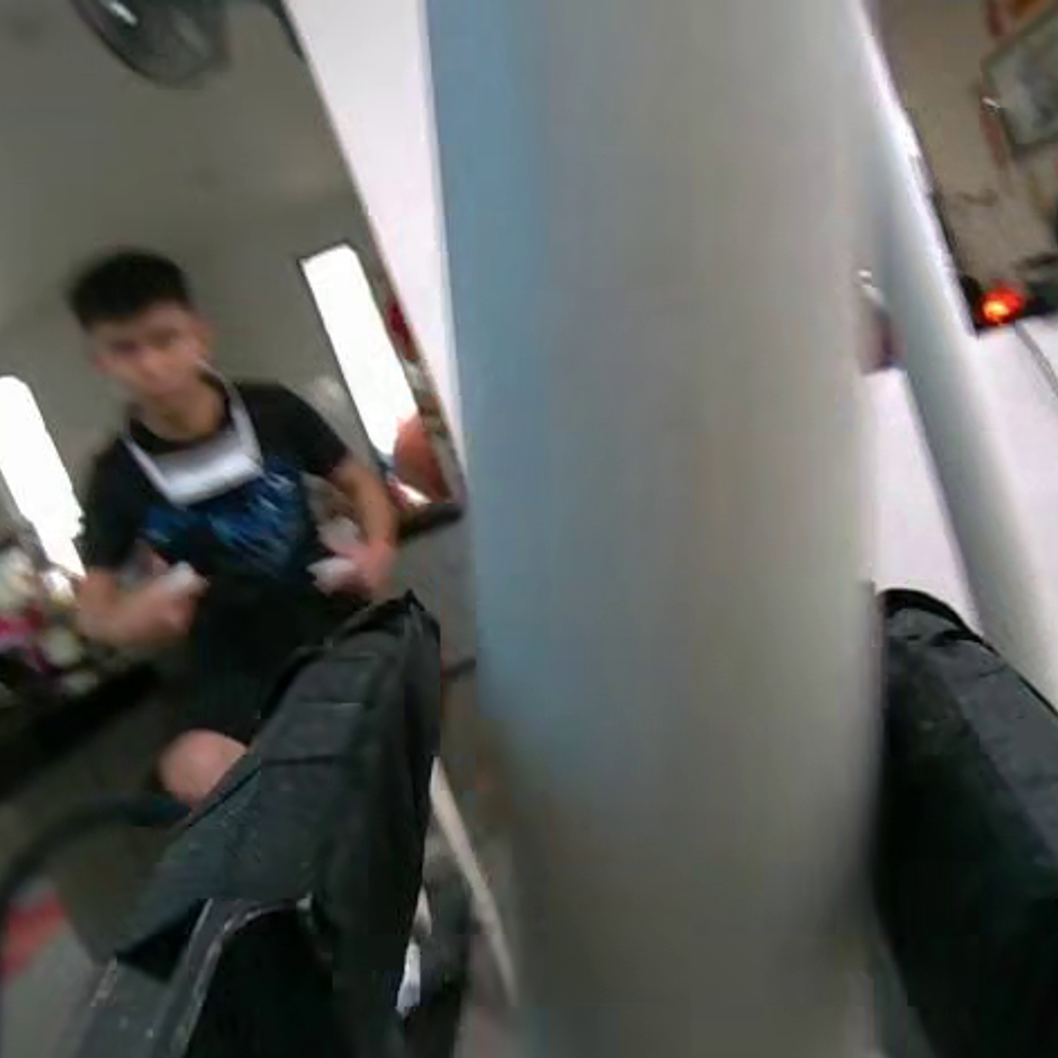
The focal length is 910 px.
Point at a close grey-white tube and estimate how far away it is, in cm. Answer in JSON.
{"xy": [650, 201], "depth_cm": 6.6}
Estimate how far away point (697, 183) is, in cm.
6.6
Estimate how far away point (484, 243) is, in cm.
7.2
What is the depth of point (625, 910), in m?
0.075
